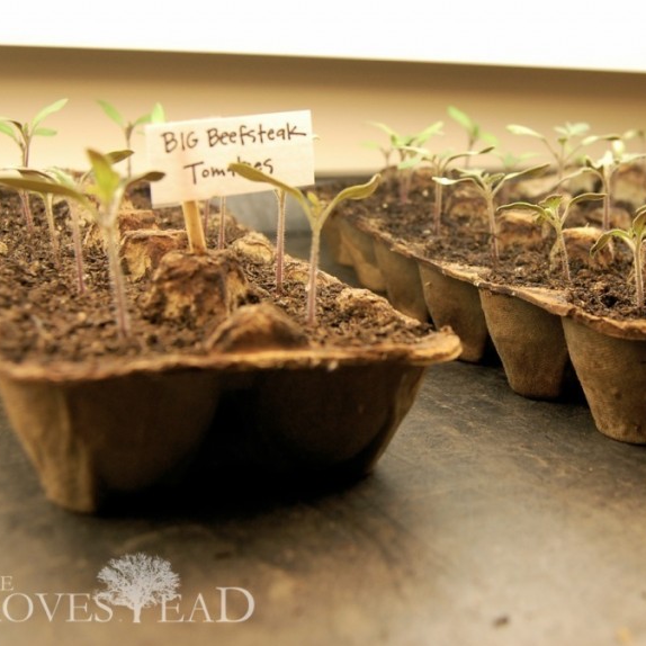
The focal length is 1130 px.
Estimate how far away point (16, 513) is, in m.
0.269
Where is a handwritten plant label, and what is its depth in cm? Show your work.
Location: (225, 147)
Opposite edges: (150, 166), (314, 142)
Apparent size = sqrt((314 - 150)^2 + (166 - 142)^2) = 166 px
Actual size ≈ 4.5 cm
Depth = focal length * actual size / apparent size = 1130 * 4.5 / 166 = 30.6 cm
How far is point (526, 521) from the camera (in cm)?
27.9
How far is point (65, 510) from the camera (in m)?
0.271
